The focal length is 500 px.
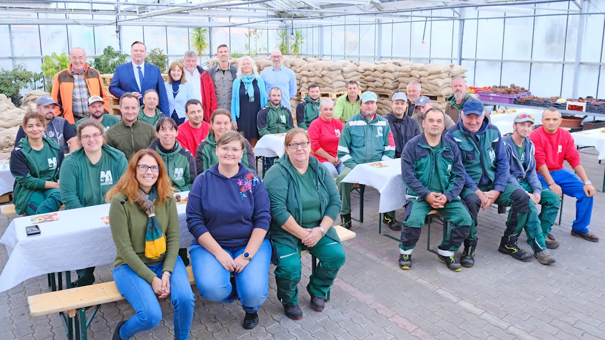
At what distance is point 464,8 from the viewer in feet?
51.2

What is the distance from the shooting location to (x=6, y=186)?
18.2ft

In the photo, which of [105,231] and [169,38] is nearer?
[105,231]

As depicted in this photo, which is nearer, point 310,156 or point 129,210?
point 129,210

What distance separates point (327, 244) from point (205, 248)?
94 cm

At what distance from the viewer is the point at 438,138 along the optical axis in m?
4.86

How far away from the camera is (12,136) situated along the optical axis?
26.6ft

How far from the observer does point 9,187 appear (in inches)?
219

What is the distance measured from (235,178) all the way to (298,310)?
1.12m

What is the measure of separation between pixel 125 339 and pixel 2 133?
248 inches

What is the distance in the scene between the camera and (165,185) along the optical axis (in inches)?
135

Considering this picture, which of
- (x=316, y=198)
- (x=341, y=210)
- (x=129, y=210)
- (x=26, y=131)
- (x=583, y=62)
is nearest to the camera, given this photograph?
(x=129, y=210)

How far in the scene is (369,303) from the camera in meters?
4.11

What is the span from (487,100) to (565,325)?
9.99m

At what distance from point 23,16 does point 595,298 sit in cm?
1854

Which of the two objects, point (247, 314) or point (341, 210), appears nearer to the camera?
point (247, 314)

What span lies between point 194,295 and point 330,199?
143 centimetres

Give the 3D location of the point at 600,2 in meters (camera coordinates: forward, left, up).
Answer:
(12.18, -7.23, 4.07)

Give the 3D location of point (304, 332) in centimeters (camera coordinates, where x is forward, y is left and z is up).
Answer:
(366, -2, -119)

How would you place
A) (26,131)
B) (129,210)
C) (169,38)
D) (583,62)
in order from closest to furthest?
(129,210) → (26,131) → (583,62) → (169,38)

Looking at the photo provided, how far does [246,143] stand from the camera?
4.77 meters

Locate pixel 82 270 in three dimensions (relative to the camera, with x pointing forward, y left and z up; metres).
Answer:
(3.98, 1.74, -0.80)

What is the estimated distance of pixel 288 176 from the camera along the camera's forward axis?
12.8ft
